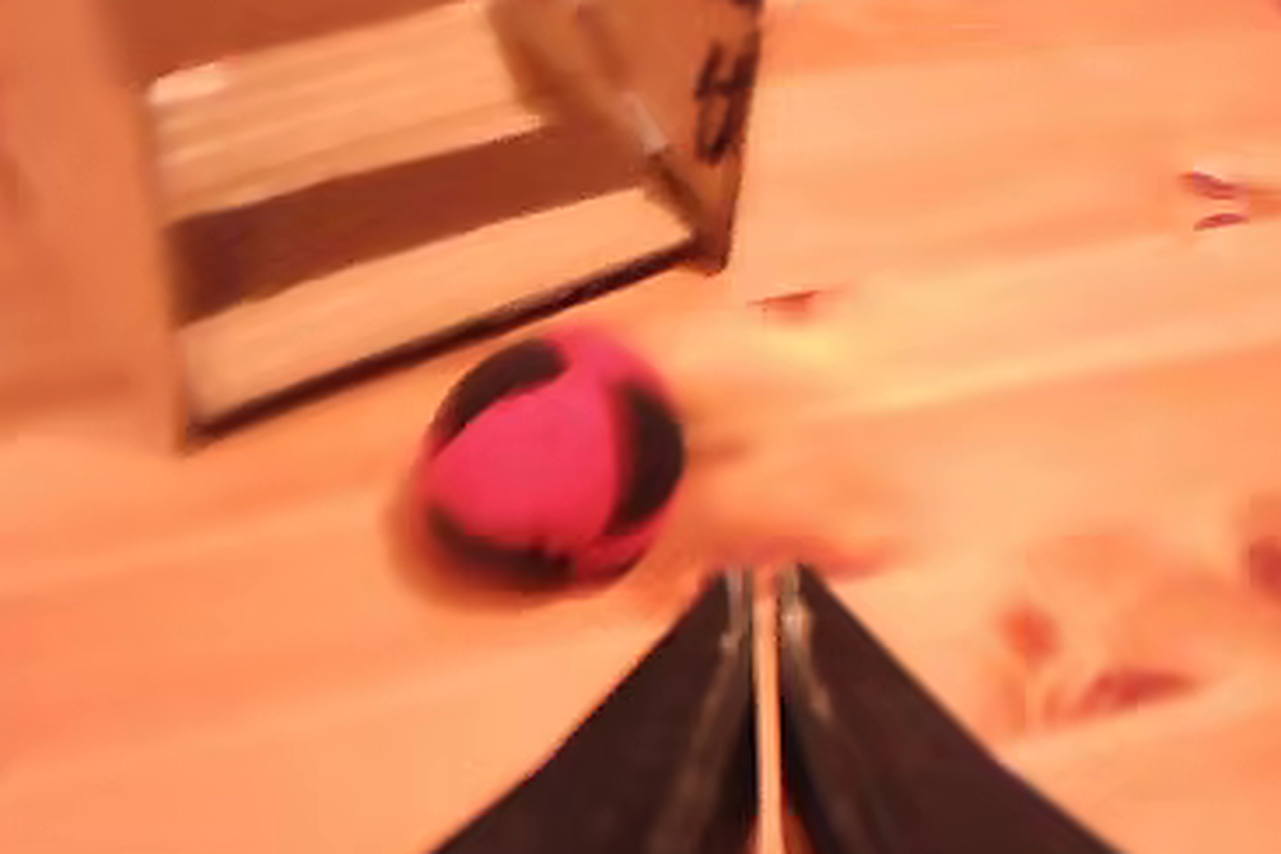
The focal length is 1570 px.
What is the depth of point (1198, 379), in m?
0.410
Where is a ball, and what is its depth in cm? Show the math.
Position in the image: (554, 446)
Endpoints: (504, 576), (603, 337)
Size in pixels = √((603 − 504)² + (576 − 337)²) = 259 px
True size ≈ 5.4 cm
Distance = focal length × true size / size in pixels = 1570 × 5.4 / 259 = 32.7 cm
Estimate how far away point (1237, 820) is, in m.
0.312
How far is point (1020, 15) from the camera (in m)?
0.542
